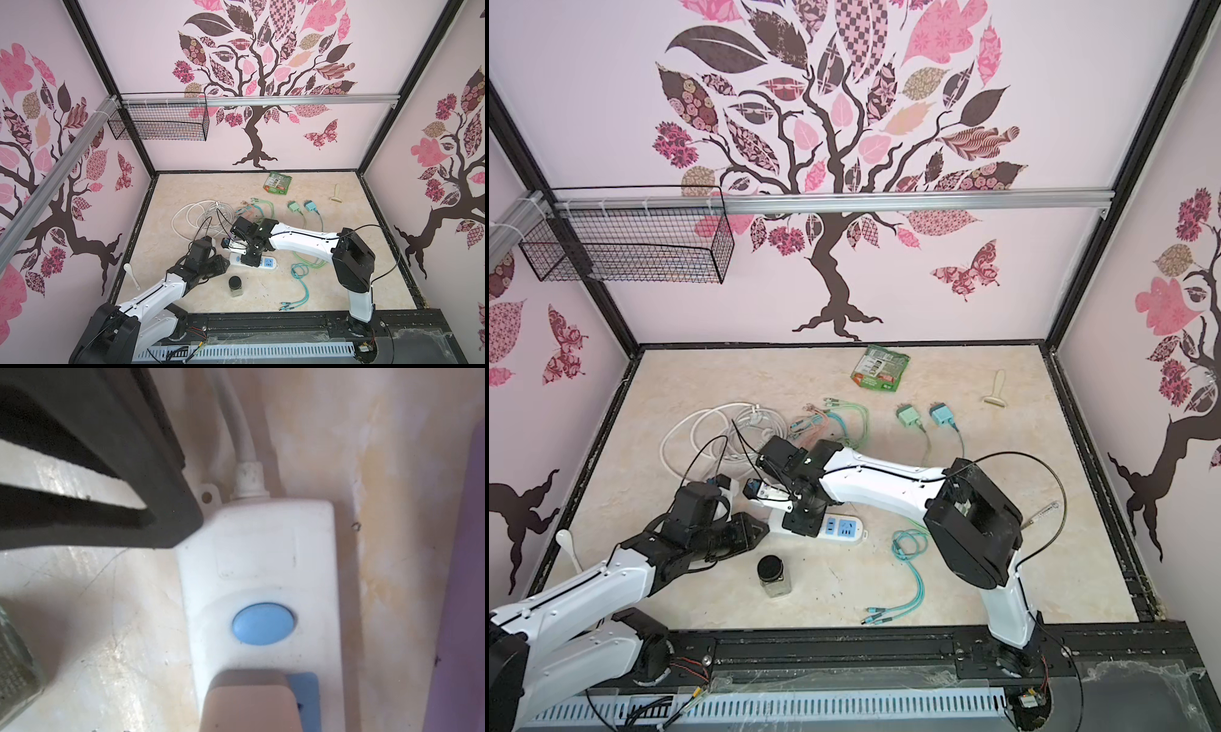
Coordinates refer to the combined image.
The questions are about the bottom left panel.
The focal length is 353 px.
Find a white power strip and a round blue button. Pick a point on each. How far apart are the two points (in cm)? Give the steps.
White power strip: at (264, 557), depth: about 10.9 cm
Round blue button: at (262, 624), depth: about 11.0 cm
Gap across the image: about 1.9 cm
Depth gap = 11.0 - 10.9 = 0.1 cm
Straight-line distance = sqrt(gap across the image^2 + depth gap^2) = sqrt(1.9^2 + 0.1^2) = 1.9 cm
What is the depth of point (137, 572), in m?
0.138
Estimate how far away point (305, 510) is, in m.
0.107
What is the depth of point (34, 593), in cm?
13.9
